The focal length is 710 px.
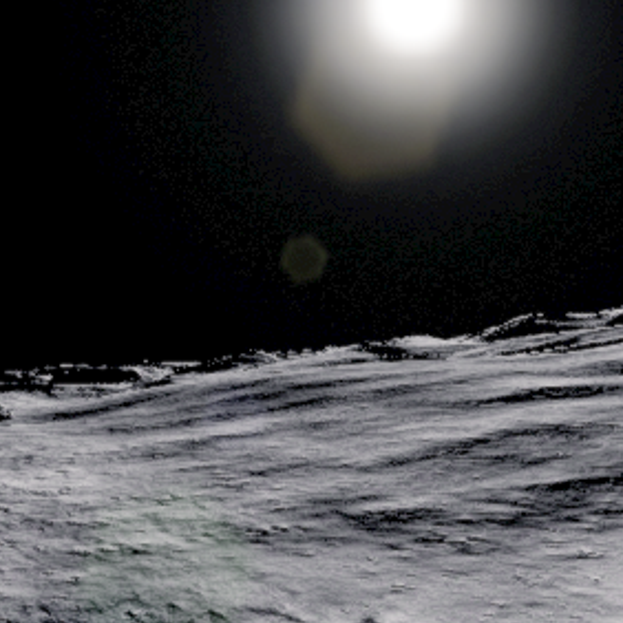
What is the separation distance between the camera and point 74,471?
5456 cm

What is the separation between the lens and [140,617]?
22980 millimetres

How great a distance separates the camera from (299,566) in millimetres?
26587

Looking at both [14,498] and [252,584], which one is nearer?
[252,584]

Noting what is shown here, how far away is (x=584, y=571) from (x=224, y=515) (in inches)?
706

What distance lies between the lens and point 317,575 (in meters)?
25.5

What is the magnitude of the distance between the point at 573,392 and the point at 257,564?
47595 millimetres

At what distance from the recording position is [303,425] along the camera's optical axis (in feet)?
230

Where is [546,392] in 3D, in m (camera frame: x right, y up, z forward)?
(22.35, -8.18, 68.89)

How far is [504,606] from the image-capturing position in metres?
21.1

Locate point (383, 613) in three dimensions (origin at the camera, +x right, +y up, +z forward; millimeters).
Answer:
(2150, -9383, 21568)

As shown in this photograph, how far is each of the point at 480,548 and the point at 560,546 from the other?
282 centimetres

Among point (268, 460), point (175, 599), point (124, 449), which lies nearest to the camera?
point (175, 599)

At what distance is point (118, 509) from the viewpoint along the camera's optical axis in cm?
3890

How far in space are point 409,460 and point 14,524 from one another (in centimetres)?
2341

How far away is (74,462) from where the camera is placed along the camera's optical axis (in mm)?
60293

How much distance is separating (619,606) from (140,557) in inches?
728

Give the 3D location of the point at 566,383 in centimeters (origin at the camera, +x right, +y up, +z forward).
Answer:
(2588, -783, 7367)

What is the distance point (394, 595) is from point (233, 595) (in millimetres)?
5601

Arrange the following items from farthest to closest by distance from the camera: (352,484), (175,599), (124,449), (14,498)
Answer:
(124,449) → (14,498) → (352,484) → (175,599)

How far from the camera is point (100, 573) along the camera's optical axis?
90.7 feet

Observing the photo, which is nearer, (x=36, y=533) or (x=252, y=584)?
(x=252, y=584)
